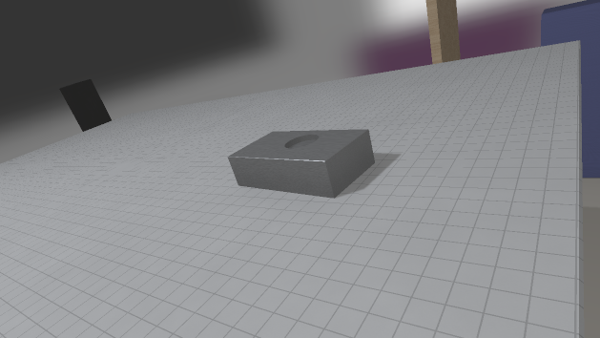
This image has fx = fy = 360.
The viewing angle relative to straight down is 69 degrees.
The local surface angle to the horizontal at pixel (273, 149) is 0 degrees.
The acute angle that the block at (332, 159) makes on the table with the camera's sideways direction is 40 degrees.
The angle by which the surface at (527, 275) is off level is 0 degrees.
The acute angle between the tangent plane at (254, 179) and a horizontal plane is 90 degrees.
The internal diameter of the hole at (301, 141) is 4 centimeters.
